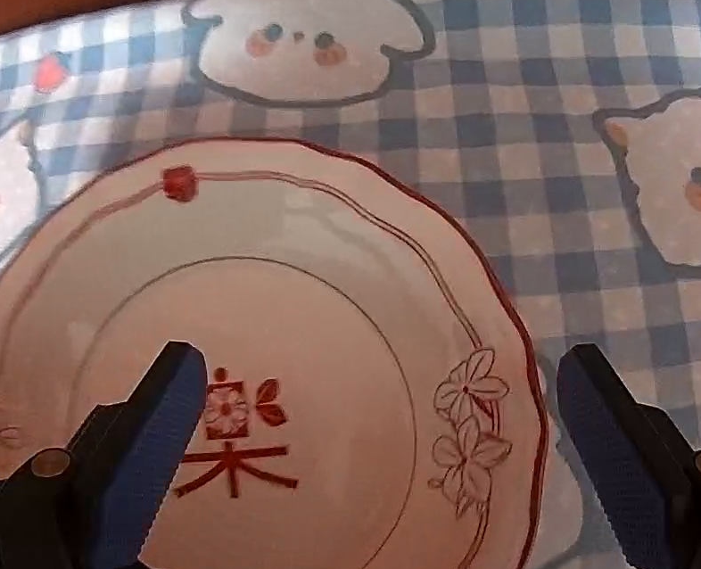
### If you measured straight from the point at column 632, row 540 to the blue-and-white checked tablecloth at column 696, row 327 with a ruler, what would you get in cm? Just the number.
11.4

### Need depth of the point at column 144, row 468 from the camera. Report lengths in cm. Just the number.
8.9

### Between the point at column 632, row 540 and the point at column 548, row 232, which is further from where the shot was taken?
point at column 548, row 232

### Distance, the point at column 522, row 277 to the point at column 144, row 468 in cm? Just the number.
13.2

### From this vantage point, how far off is the point at column 522, row 277 in cm? Just the number.
17.6

### does the camera sit more than 6.6 centimeters from the blue-and-white checked tablecloth at column 696, row 327
(yes/no)
Yes

